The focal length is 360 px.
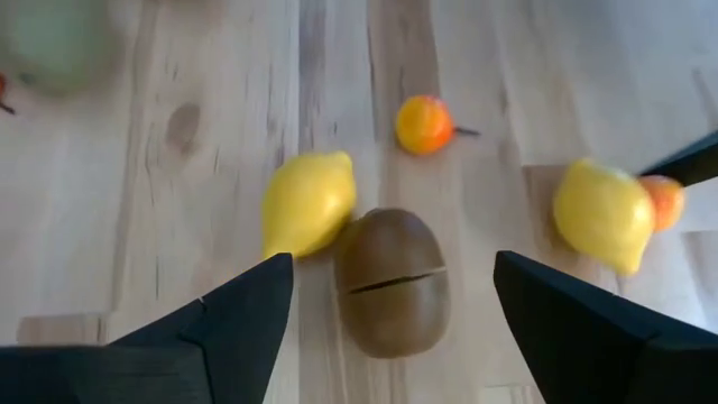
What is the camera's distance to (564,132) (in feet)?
0.749

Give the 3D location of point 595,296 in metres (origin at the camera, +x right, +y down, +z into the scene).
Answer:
(0.047, 0.019, 0.075)

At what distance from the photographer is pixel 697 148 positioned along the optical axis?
23.1 cm

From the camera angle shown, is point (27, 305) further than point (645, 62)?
No

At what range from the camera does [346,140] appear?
21.6 centimetres

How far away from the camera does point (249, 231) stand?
0.196 m

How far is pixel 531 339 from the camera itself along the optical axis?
8.8 centimetres

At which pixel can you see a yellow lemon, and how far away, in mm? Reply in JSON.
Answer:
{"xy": [306, 202], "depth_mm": 162}

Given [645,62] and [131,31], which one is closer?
[131,31]

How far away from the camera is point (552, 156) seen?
0.731 ft

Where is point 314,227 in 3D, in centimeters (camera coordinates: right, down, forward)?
(-2.3, 1.1, 16.4)

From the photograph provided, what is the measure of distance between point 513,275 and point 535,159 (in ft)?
0.489

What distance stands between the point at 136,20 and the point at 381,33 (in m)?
0.156

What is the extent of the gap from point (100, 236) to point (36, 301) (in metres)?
0.041

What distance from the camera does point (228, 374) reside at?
66mm

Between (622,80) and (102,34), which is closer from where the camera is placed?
(102,34)

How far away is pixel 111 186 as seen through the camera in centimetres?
19.7

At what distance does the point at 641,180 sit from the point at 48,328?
317 mm
